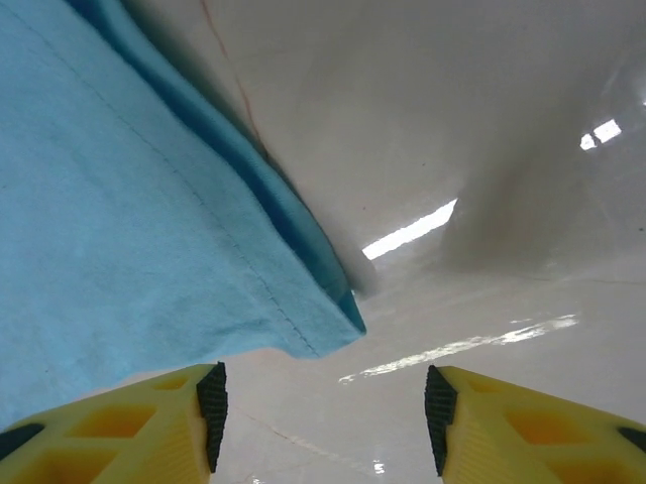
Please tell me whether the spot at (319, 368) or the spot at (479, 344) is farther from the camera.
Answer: spot at (319, 368)
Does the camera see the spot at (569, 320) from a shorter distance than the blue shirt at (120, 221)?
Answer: yes
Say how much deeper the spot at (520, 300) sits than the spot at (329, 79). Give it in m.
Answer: 0.022
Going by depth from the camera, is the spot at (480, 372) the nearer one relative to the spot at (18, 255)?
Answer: yes
